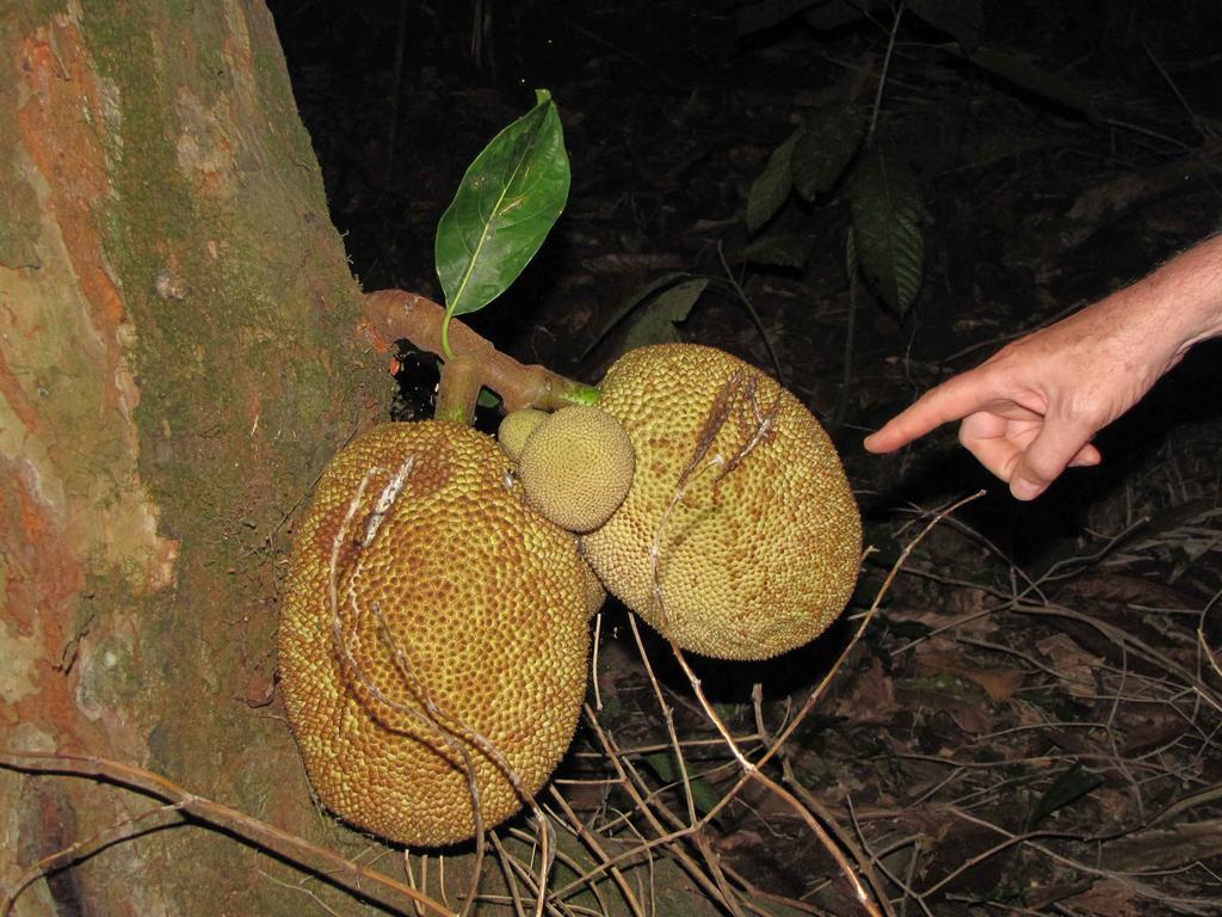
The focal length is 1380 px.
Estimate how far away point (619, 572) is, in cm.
77.8
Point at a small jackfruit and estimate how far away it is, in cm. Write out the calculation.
Position in the image: (430, 638)
Edge pixels: (426, 420), (434, 843)
Span in the image = sqrt((434 - 426)**2 + (843 - 420)**2) = 423 px
Real span ~ 22.1 cm
Depth = focal length * real span / span in the image = 1380 * 22.1 / 423 = 72.1 cm
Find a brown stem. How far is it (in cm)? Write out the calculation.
Position in the image: (464, 349)
Edge pixels: (364, 305), (597, 402)
Span in the image = sqrt((597 - 364)**2 + (402 - 305)**2) = 252 px
Real span ~ 14.8 cm
Depth = focal length * real span / span in the image = 1380 * 14.8 / 252 = 81.0 cm
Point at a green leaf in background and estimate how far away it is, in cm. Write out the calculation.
Position in the image: (501, 209)
Edge pixels: (443, 342), (555, 104)
Span in the image = sqrt((555 - 443)**2 + (342 - 104)**2) = 263 px
Real span ~ 15.1 cm
Depth = focal length * real span / span in the image = 1380 * 15.1 / 263 = 79.2 cm
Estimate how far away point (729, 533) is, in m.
0.760
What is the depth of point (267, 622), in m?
0.751
